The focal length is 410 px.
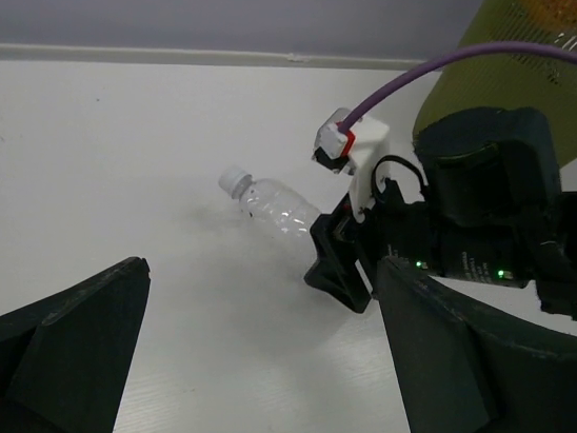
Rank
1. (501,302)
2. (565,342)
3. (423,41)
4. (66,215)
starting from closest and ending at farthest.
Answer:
(565,342), (66,215), (501,302), (423,41)

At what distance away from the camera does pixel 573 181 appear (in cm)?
70.6

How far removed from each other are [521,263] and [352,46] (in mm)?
580

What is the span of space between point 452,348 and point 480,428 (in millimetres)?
17

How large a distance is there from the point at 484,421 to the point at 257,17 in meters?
0.67

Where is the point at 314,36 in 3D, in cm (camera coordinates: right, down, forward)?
(4.3, -30.5, 69.6)

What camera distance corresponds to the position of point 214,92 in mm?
606

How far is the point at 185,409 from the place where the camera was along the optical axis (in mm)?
381

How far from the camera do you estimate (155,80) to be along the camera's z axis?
23.19 inches

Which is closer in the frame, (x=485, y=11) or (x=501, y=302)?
(x=485, y=11)

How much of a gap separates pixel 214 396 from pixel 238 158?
297 millimetres

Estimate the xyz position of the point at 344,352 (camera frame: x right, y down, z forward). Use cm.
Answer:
(6.1, 14.8, 44.8)

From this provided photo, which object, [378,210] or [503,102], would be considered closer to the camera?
[378,210]

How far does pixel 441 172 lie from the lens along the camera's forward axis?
0.24 m

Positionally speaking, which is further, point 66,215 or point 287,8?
point 287,8

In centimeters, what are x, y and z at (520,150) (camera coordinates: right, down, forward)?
(12.5, -3.6, 22.4)

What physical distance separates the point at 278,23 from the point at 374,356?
51.9 cm

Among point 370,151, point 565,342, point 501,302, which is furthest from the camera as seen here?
point 501,302

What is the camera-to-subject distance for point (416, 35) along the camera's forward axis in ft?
2.45

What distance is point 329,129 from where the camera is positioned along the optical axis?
0.30 metres

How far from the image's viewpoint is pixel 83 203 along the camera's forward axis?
463 mm

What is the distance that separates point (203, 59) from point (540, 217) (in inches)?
21.91

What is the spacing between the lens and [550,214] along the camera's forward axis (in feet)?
0.78
